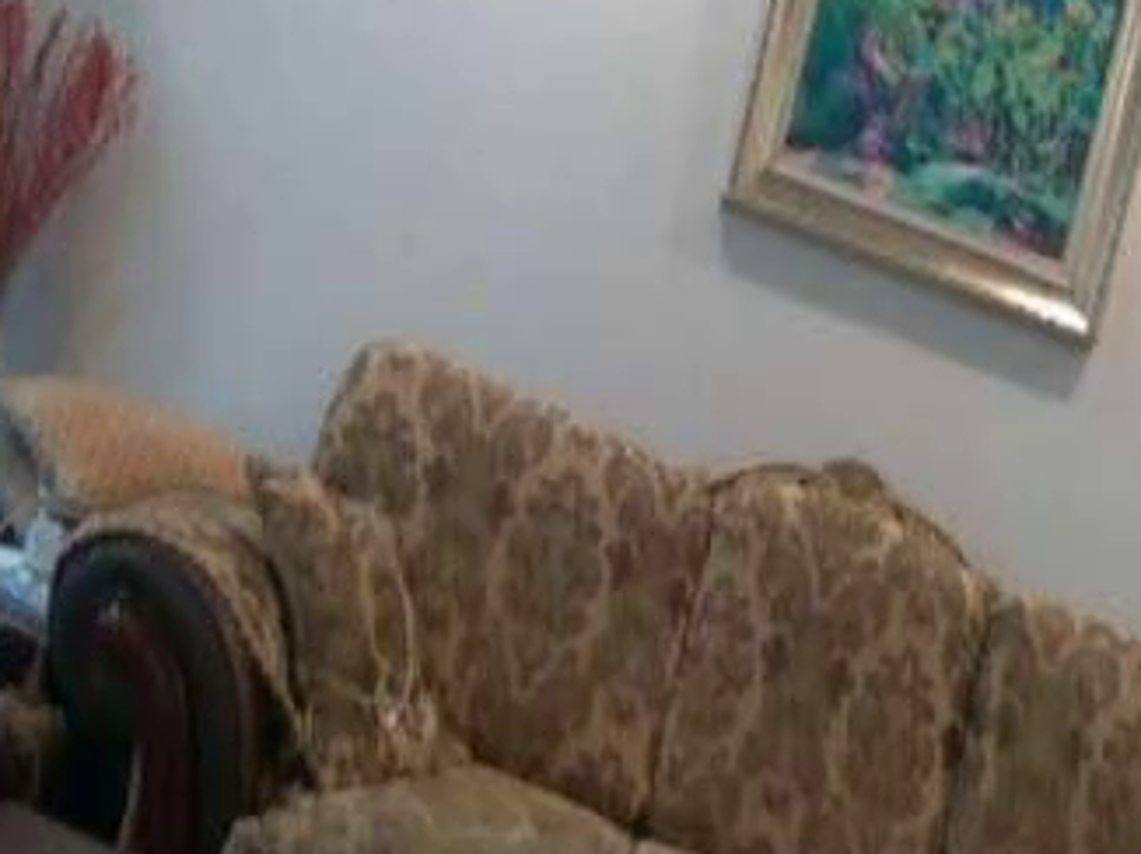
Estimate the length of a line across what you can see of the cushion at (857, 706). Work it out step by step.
Real size ≈ 51.4 cm
Opposite edges: (681, 671), (962, 727)
Size in the image = √((962 - 681)² + (727 - 671)²) = 287 px
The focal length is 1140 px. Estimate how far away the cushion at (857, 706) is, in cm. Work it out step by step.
Distance from the camera = focal length × real size / size in the image = 1140 × 51.4 / 287 = 204.2 cm
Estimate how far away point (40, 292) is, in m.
2.454
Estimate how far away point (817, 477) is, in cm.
223.3
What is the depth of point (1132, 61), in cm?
225.7
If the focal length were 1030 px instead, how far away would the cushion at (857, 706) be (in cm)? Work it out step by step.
Distance from the camera = focal length × real size / size in the image = 1030 × 51.4 / 287 = 184.5 cm
